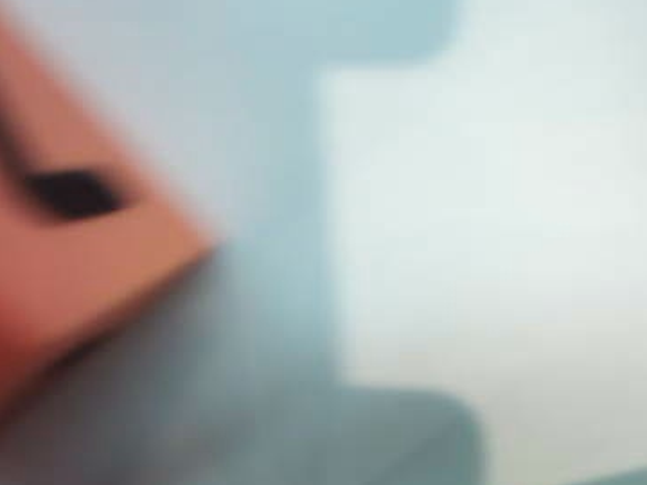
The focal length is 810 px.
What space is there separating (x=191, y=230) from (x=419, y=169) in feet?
0.10

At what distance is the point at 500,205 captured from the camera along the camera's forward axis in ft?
0.33

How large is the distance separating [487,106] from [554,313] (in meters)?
0.03

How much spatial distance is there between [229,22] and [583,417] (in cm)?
6.6

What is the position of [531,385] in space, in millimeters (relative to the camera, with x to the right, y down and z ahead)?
(27, 18, 103)

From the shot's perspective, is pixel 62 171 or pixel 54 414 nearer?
pixel 62 171

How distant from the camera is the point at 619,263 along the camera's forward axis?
0.10m

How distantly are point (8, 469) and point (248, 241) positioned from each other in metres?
0.05

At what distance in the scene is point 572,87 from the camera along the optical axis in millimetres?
97

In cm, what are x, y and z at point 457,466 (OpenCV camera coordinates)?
(1.8, 3.0, 10.6)

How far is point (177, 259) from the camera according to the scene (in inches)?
3.64

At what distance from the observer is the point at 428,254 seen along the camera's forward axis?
10.2 centimetres

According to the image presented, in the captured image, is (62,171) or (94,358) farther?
(94,358)

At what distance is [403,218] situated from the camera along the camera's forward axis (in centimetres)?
10.2

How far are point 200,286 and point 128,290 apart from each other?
1.14 inches

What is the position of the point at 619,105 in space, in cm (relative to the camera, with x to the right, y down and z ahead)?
(3.5, -1.6, 9.6)

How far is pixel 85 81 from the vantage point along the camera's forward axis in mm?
104

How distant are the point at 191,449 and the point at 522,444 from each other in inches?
1.76

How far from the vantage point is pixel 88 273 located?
2.90 inches

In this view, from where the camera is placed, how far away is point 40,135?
0.285ft
